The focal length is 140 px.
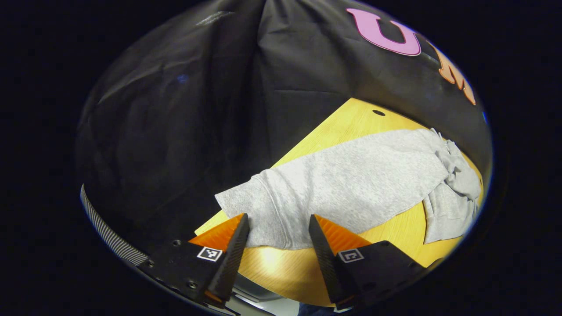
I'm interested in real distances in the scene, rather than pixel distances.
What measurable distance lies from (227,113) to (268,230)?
16.65 inches

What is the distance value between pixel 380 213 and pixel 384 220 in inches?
0.51

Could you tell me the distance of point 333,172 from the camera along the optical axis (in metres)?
0.20

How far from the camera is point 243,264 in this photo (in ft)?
0.35

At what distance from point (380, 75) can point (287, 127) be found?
52.0cm

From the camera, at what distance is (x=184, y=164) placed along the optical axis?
331 mm

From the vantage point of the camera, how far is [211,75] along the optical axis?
0.941ft

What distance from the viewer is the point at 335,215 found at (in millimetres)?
147

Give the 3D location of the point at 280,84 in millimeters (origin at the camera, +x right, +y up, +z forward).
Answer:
(-2, 368, 511)

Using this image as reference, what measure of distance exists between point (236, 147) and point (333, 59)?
579mm

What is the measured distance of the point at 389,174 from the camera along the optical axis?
0.584 feet

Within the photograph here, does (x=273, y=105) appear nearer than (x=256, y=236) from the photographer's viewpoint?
No

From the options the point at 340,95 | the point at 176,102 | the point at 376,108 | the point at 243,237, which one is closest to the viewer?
the point at 243,237

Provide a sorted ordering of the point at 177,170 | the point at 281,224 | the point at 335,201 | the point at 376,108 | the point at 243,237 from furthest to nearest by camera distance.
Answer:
the point at 376,108, the point at 177,170, the point at 335,201, the point at 281,224, the point at 243,237

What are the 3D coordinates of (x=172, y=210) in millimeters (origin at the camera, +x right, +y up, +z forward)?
(-338, -173, 312)

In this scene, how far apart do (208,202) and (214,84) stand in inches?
17.88

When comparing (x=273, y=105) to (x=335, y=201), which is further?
(x=273, y=105)

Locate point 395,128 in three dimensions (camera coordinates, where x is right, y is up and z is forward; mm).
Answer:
(336, 110, 302)

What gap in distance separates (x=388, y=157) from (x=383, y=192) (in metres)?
0.09

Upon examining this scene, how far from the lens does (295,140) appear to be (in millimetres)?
703

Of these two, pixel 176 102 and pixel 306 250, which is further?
pixel 176 102

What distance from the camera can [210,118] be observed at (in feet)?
1.18

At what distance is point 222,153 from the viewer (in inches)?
18.17
